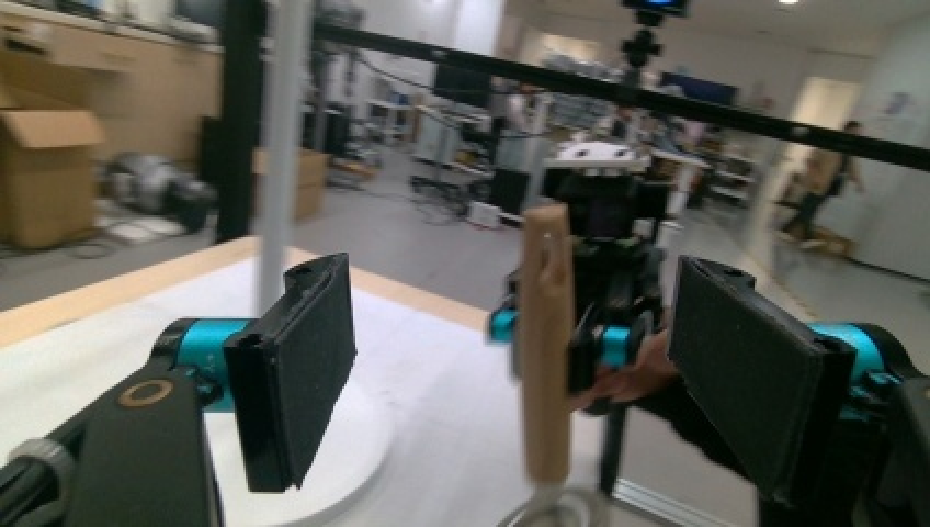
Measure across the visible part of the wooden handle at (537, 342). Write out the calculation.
Actual size ≈ 2.0 cm
Edge pixels: (516, 342), (566, 344)
Size in pixels = √((566 - 516)² + (344 - 342)²) = 50 px
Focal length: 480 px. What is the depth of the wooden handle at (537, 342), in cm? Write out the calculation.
Distance from the camera = focal length × actual size / size in pixels = 480 × 2.0 / 50 = 19.2 cm
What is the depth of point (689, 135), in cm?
450.1
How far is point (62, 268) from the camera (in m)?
1.749
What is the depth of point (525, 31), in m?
4.350
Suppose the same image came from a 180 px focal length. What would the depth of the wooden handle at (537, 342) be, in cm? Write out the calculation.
Distance from the camera = focal length × actual size / size in pixels = 180 × 2.0 / 50 = 7.2 cm
